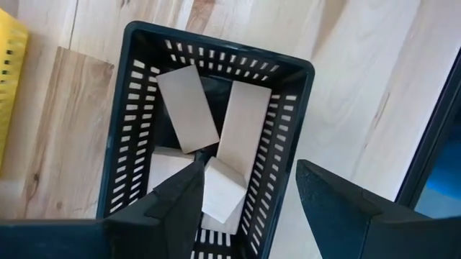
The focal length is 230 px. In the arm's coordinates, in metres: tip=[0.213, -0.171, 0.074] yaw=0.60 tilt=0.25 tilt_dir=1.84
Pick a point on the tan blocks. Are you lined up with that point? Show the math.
Tan blocks: pixel (215, 137)
Where the gripper would land: (237, 145)
Gap right in the image ~ -0.017 m
Gap up in the image ~ 0.007 m
Image right, in the arm's axes = (cos(yaw), sin(yaw)) = (cos(0.60), sin(0.60)) = (0.825, 0.565)
Image up, in the arm's axes = (-sin(yaw), cos(yaw)) = (-0.565, 0.825)
Move = gap right * image right + gap up * image up = -0.017 * (0.825, 0.565) + 0.007 * (-0.565, 0.825) = (-0.018, -0.004) m
New position = tip + move = (0.213, -0.171) + (-0.018, -0.004) = (0.195, -0.175) m
Length of the move = sqrt((-0.018)**2 + (-0.004)**2) = 0.018 m
Lined up (within 0.02 m)? 0.018 < 0.02, so yes
